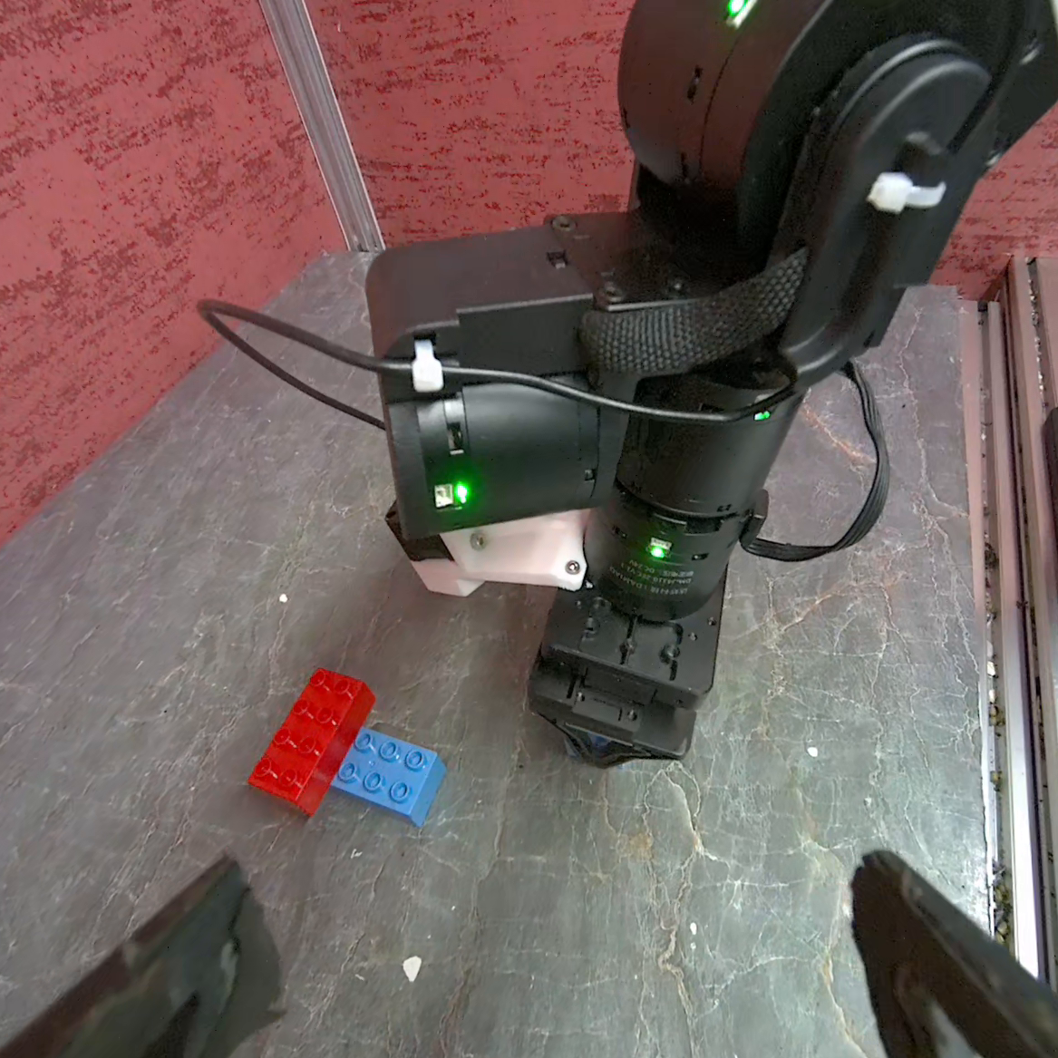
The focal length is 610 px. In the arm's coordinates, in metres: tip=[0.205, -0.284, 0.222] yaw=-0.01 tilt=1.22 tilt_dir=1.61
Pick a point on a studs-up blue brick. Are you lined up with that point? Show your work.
Studs-up blue brick: pixel (393, 772)
Spot straight below the gripper: (628, 1044)
Offset right in the picture ~ -0.110 m
Offset up in the picture ~ 0.104 m
Picture right, in the arm's axes = (cos(yaw), sin(yaw)) = (cos(-0.01), sin(-0.01)) = (1.000, -0.010)
Picture up, in the arm's axes = (-sin(yaw), cos(yaw)) = (0.010, 1.000)
Move = offset right * picture right + offset up * picture up = -0.110 * (1.000, -0.010) + 0.104 * (0.010, 1.000) = (-0.109, 0.105) m
New position = tip + move = (0.205, -0.284) + (-0.109, 0.105) = (0.096, -0.179) m
Length of the move = sqrt((-0.109)**2 + 0.105**2) = 0.151 m
Lined up (within 0.02 m)? 0.151 >= 0.02, so no
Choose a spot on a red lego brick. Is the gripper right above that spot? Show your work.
Red lego brick: pixel (315, 738)
Spot straight below the gripper: (628, 1044)
Offset right in the picture ~ -0.145 m
Offset up in the picture ~ 0.114 m
Picture right, in the arm's axes = (cos(yaw), sin(yaw)) = (cos(-0.01), sin(-0.01)) = (1.000, -0.010)
Picture up, in the arm's axes = (-sin(yaw), cos(yaw)) = (0.010, 1.000)
Move = offset right * picture right + offset up * picture up = -0.145 * (1.000, -0.010) + 0.114 * (0.010, 1.000) = (-0.144, 0.115) m
New position = tip + move = (0.205, -0.284) + (-0.144, 0.115) = (0.061, -0.169) m
Length of the move = sqrt((-0.144)**2 + 0.115**2) = 0.184 m
Lined up (within 0.02 m)? 0.184 >= 0.02, so no
